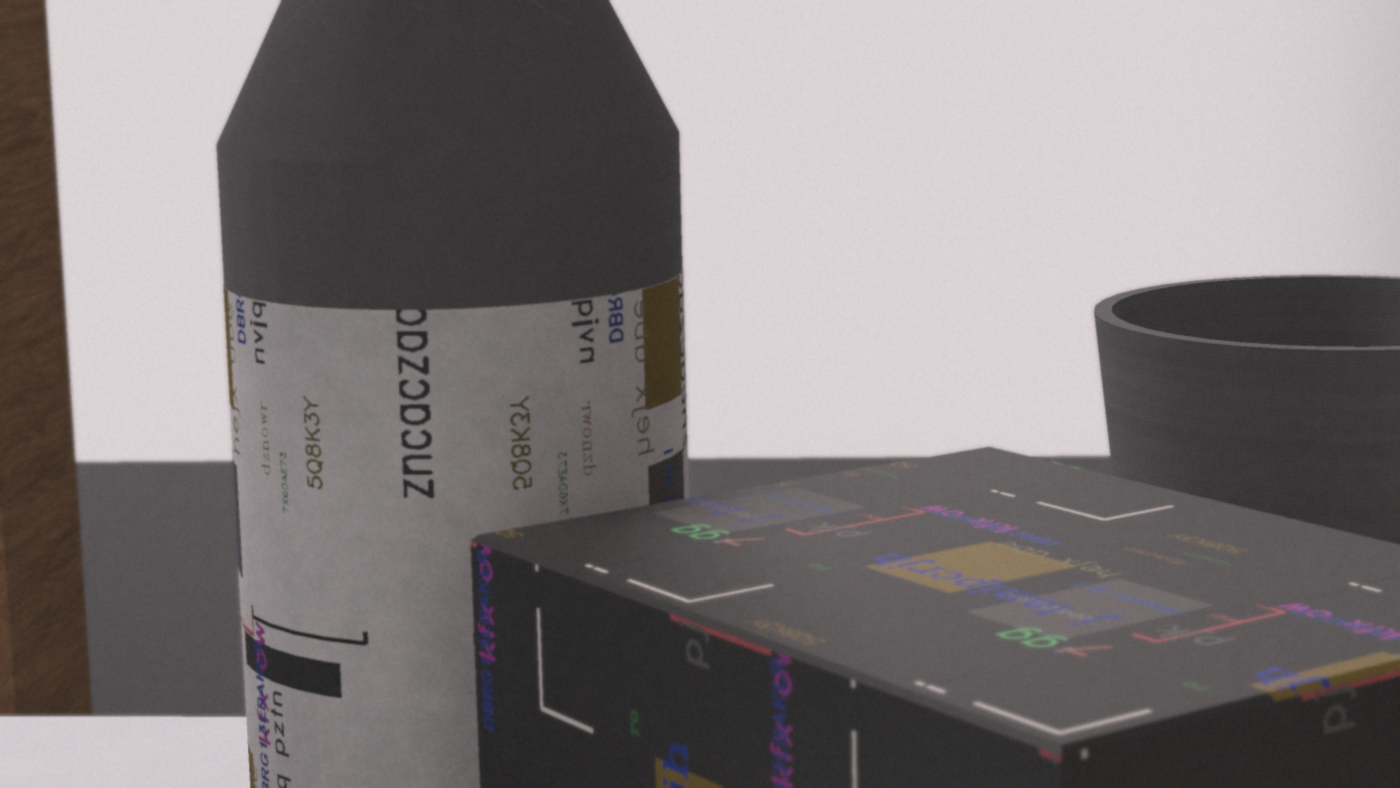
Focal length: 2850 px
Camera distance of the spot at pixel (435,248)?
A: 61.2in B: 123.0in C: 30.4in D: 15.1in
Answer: D
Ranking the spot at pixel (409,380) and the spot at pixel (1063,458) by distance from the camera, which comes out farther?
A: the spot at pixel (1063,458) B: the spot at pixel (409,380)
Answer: A
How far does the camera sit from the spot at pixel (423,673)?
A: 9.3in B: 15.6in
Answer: B
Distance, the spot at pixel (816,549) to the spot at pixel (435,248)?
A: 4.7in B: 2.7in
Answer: B
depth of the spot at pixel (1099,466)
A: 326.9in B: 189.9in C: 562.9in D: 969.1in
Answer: B
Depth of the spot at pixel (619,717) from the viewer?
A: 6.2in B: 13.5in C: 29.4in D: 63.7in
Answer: B
